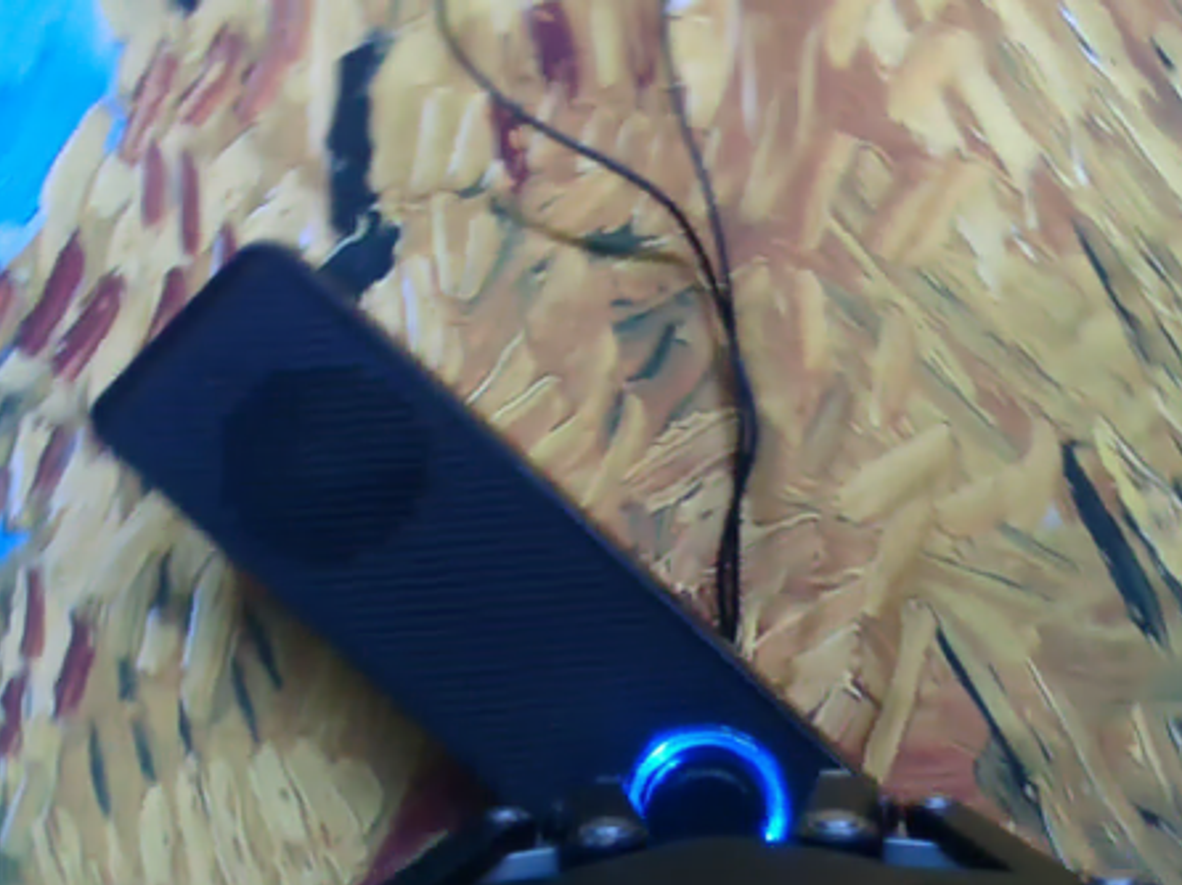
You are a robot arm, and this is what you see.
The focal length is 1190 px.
From the image, the width of the speaker near x=353, y=488 is estimated at 0.06 m.
The maximum extent of the speaker near x=353, y=488 is roughly 0.15 m.
